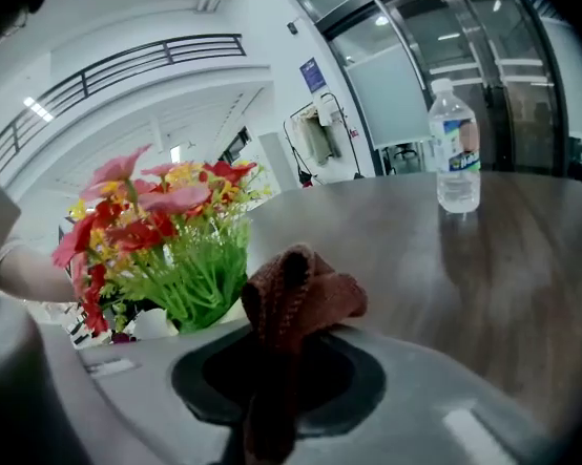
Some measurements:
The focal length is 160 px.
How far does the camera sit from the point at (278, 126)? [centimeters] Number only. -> 264.0
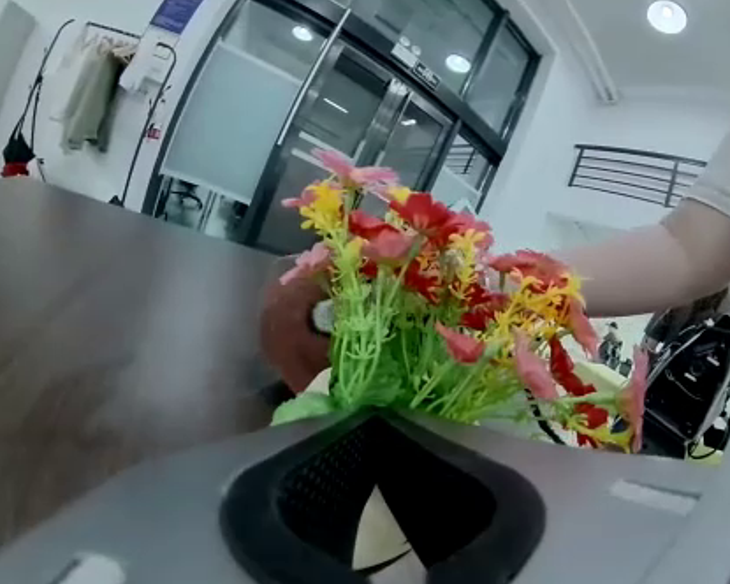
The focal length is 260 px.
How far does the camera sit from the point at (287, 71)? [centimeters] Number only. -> 196.5
